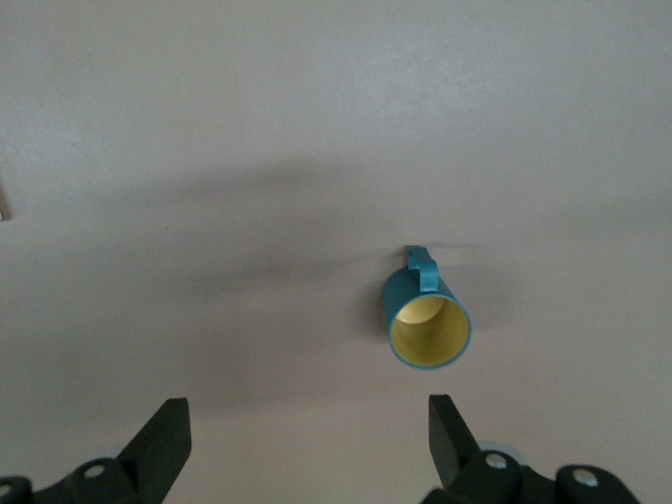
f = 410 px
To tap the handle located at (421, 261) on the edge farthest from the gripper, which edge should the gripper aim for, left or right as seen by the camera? right
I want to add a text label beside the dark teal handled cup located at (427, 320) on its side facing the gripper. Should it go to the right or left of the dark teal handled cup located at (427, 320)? left
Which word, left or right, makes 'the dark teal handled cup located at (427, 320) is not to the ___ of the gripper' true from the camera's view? left
